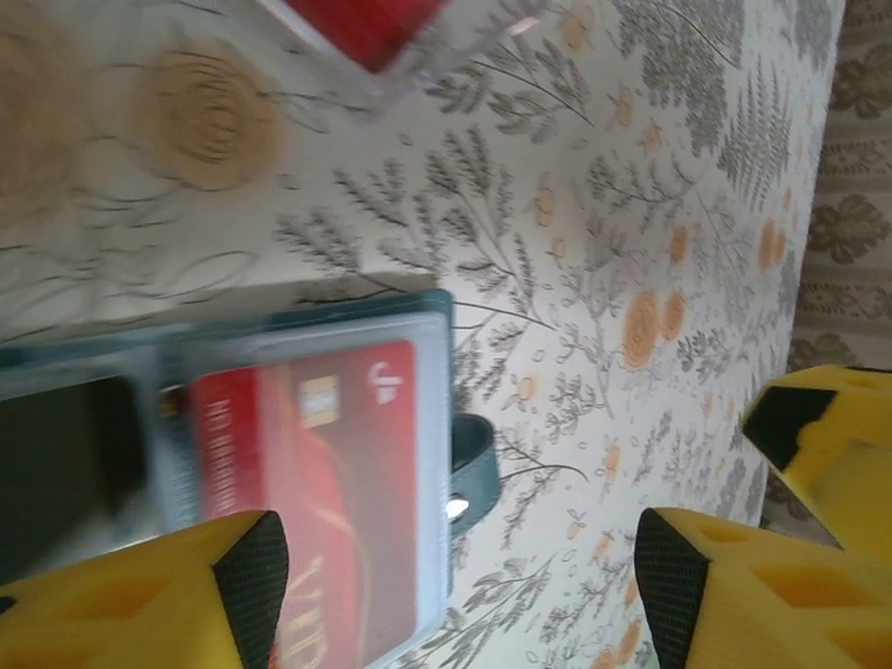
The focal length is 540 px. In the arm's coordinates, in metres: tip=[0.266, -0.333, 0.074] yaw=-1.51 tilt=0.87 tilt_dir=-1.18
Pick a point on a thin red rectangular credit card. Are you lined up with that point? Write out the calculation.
Thin red rectangular credit card: pixel (308, 438)
Spot straight below the gripper: (320, 465)
Error right in the picture ≈ -0.003 m
Error up in the picture ≈ 0.007 m
Picture right, in the arm's axes = (cos(yaw), sin(yaw)) = (cos(-1.51), sin(-1.51)) = (0.061, -0.998)
Picture up, in the arm's axes = (-sin(yaw), cos(yaw)) = (0.998, 0.061)
Move = error right × picture right + error up × picture up = -0.003 × (0.061, -0.998) + 0.007 × (0.998, 0.061) = (0.007, 0.003) m
Target = tip + move = (0.266, -0.333) + (0.007, 0.003) = (0.273, -0.330) m
Distance to move = √(0.007² + 0.003²) = 0.008 m
Lined up (within 0.02 m)? 0.008 < 0.02, so yes
